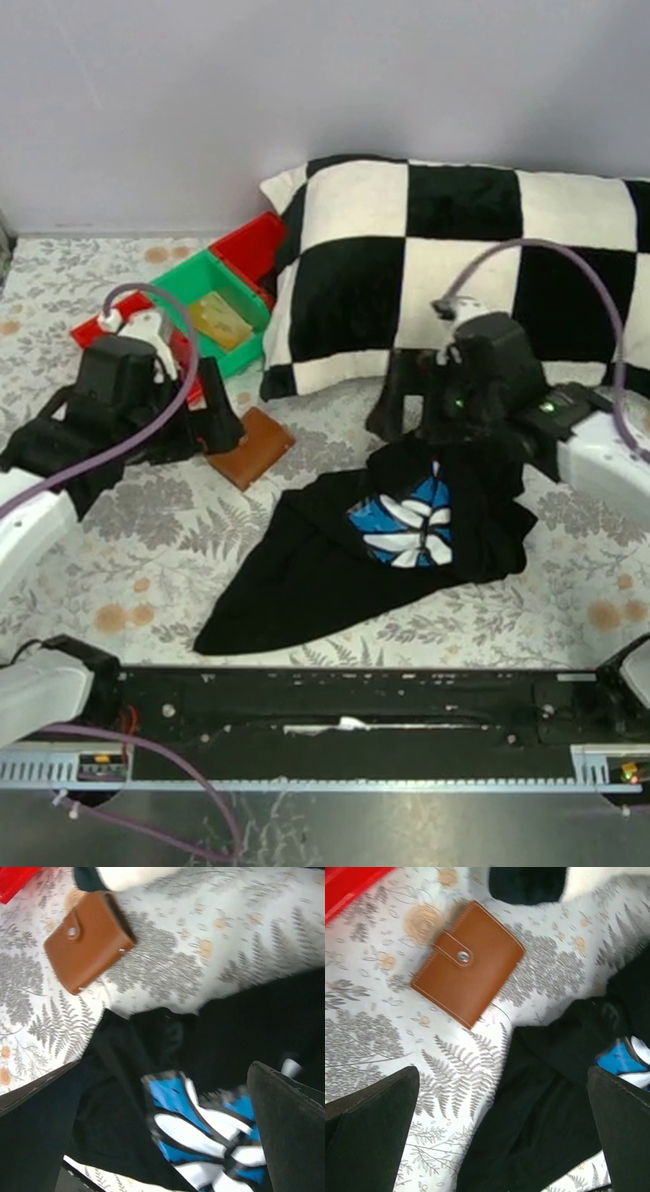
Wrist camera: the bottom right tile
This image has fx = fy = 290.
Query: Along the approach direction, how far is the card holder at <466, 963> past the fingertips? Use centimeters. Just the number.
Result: 14.6
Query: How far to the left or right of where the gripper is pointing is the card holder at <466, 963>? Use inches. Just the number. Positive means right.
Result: -1.5
